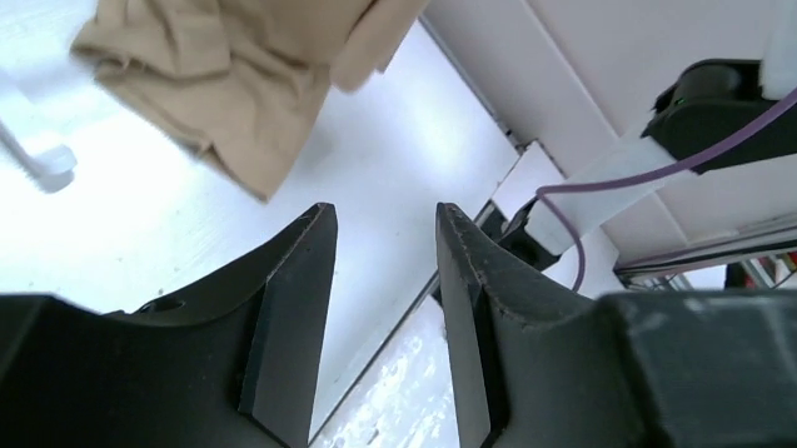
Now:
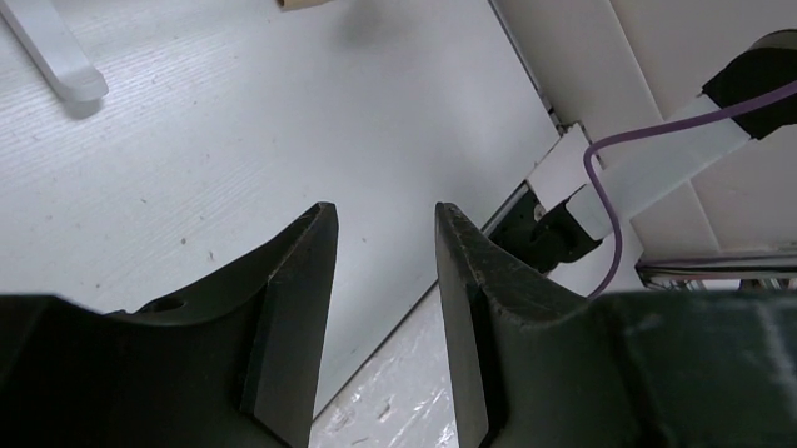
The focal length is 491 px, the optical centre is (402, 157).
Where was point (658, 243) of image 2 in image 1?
[631, 244]
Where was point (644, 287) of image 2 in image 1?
[626, 288]
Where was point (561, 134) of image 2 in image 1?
[520, 153]
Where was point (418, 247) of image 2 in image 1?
[390, 274]
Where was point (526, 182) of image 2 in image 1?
[491, 201]
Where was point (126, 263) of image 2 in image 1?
hidden
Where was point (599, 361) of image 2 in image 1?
on the gripper
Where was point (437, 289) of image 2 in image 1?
[413, 313]
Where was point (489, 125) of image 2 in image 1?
[448, 153]
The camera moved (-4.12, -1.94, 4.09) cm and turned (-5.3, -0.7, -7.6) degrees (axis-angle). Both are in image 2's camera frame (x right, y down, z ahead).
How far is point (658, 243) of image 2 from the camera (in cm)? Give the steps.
Same point in image 1: (631, 244)
Lens distortion: small
Without the rotation = (631, 244) rotated by (5.3, 0.7, 7.6) degrees = (624, 228)
Disparity in x = 624 − 658 = -34 px
Pixels from centre = 624 − 402 = 222 px
Depth = (focal length × move right − pixels from centre × move ahead) / disparity = (491 × (-4.12) − 222 × 4.09) / (-34) = (-2022.92 − 907.98) / (-34) = -2930.9 / (-34) = 86.2 cm
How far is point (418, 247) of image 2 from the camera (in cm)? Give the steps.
Same point in image 1: (390, 274)
Lens distortion: small
Without the rotation = (390, 274) rotated by (5.3, 0.7, 7.6) degrees = (384, 225)
Disparity in x = 384 − 418 = -34 px
Pixels from centre = 384 − 402 = -18 px
Depth = (focal length × move right − pixels from centre × move ahead) / disparity = (491 × (-4.12) − (-18) × 4.09) / (-34) = (-2022.92 − (-73.62)) / (-34) = -1949.3 / (-34) = 57.3 cm
